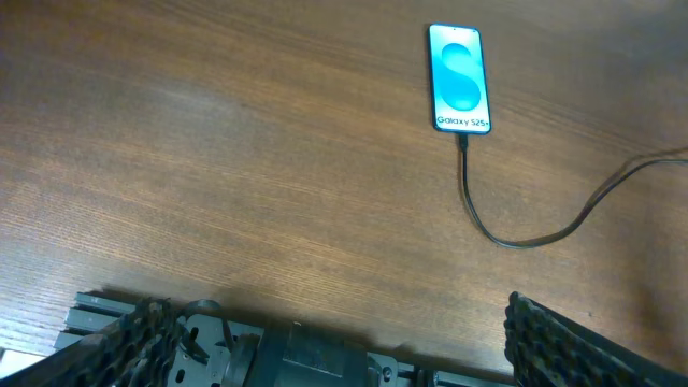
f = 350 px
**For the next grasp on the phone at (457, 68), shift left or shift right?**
right

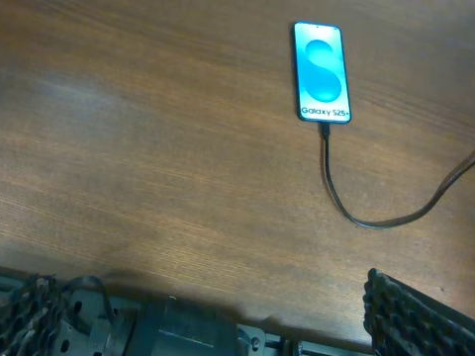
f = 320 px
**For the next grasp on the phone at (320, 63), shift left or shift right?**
right

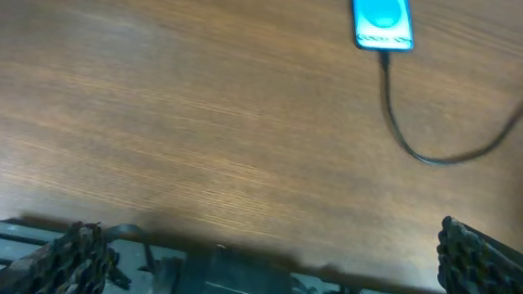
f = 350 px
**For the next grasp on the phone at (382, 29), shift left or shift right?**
right

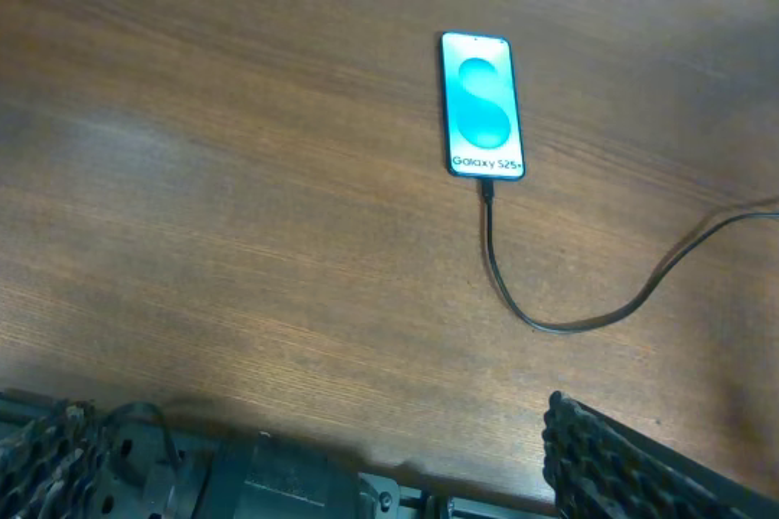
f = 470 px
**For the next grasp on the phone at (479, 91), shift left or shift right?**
right

